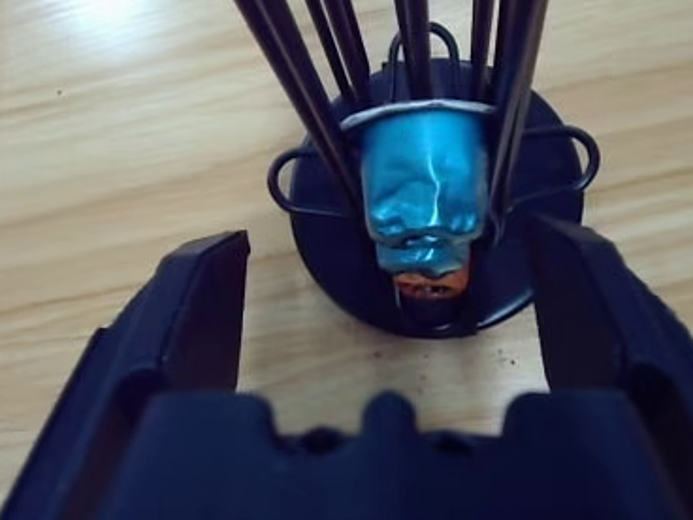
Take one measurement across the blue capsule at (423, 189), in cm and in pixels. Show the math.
Real size ≈ 2.6 cm
Endpoints: (362, 189), (488, 189)
Size in the image = 488 - 362 = 126 px
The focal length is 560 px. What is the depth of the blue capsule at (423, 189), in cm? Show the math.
Depth = focal length * real size / size in the image = 560 * 2.6 / 126 = 11.6 cm
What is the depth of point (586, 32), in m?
0.226
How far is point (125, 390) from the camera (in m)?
0.074
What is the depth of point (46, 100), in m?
0.249
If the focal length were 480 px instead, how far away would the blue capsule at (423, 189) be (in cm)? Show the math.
Depth = focal length * real size / size in the image = 480 * 2.6 / 126 = 9.9 cm
